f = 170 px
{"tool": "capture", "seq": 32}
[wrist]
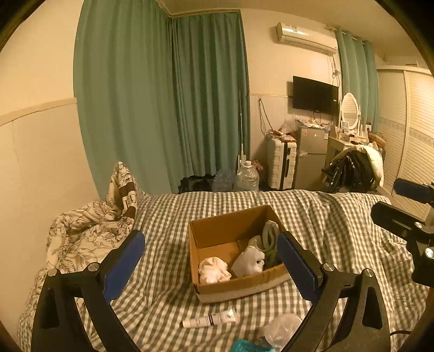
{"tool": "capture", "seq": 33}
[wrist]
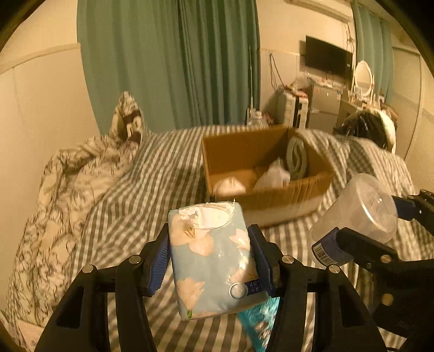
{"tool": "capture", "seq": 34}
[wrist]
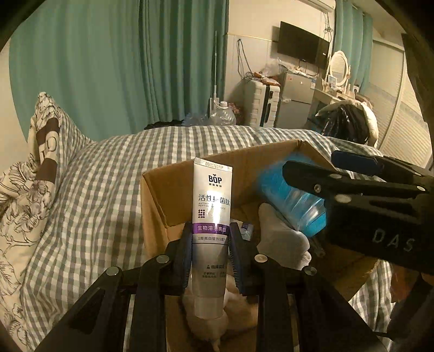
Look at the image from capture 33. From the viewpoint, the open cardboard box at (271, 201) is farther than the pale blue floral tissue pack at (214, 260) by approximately 145 mm.
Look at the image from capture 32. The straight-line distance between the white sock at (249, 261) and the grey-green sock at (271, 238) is 79 mm.
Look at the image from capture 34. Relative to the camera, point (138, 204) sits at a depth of 244 mm.
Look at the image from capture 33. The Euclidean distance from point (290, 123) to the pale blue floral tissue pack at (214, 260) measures 1863 mm.
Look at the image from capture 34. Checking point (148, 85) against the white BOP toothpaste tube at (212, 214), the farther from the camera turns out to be point (148, 85).
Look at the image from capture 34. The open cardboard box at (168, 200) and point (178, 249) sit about 114 mm from each other.
